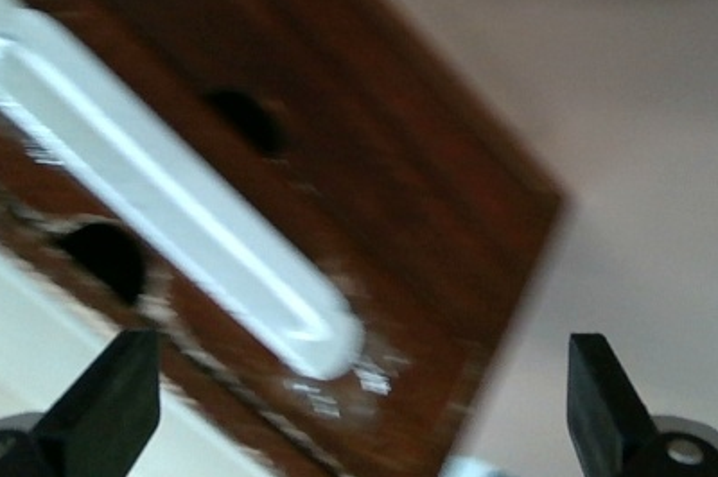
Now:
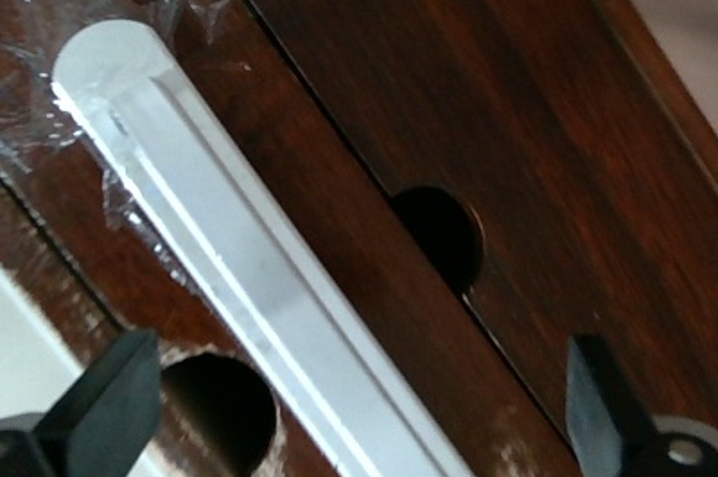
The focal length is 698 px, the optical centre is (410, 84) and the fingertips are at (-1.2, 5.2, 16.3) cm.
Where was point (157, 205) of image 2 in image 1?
[36, 113]
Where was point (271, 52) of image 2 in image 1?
[101, 2]
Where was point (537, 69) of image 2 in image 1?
[295, 2]
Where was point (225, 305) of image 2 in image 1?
[102, 180]
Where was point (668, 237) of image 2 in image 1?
[409, 106]
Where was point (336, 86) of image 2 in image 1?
[149, 22]
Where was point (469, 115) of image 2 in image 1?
[253, 36]
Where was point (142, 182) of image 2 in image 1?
[20, 96]
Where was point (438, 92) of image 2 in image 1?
[227, 22]
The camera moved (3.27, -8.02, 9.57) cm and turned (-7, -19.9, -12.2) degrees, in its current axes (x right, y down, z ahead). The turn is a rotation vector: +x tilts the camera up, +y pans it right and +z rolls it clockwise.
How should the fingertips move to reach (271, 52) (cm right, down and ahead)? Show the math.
In image 1: (101, 2)
Lens distortion: small
With the camera's turn undone = (101, 2) rotated by (7, 19.9, 12.2) degrees = (387, -112)
Disparity in y = -112 − 52 = -164 px
Pixels from centre = -112 − 84 = -196 px
Depth = (focal length × move down − pixels from centre × move ahead) / disparity = (698 × (-8.02) − (-196) × 9.57) / (-164) = (-5597.96 − (-1875.72)) / (-164) = -3722.24 / (-164) = 22.7 cm
Right of the camera = (x − centre x) × depth / focal length = (271 − 410) × 22.7 / 698 = -4.5 cm
Down from the camera = (y − centre y) × depth / focal length = (52 − 84) × 22.7 / 698 = -1.0 cm
From the fingertips = (right, down, depth) − fingertips = (-4.5, -1.0, 22.7) − (-1.2, 5.2, 16.3) = (-3.3, -6.2, 6.4) cm
Between the fingers? no
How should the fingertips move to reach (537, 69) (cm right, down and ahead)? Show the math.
In image 1: (295, 2)
Lens distortion: small
With the camera's turn undone = (295, 2) rotated by (7, 19.9, 12.2) degrees = (569, -84)
Disparity in y = -84 − 69 = -153 px
Pixels from centre = -84 − 84 = -168 px
Depth = (focal length × move down − pixels from centre × move ahead) / disparity = (698 × (-8.02) − (-168) × 9.57) / (-153) = (-5597.96 − (-1607.76)) / (-153) = -3990.2 / (-153) = 26.1 cm
Right of the camera = (x − centre x) × depth / focal length = (537 − 410) × 26.1 / 698 = 4.7 cm
Down from the camera = (y − centre y) × depth / focal length = (69 − 84) × 26.1 / 698 = -0.6 cm
From the fingertips = (right, down, depth) − fingertips = (4.7, -0.6, 26.1) − (-1.2, 5.2, 16.3) = (5.9, -5.8, 9.8) cm
Between the fingers? no
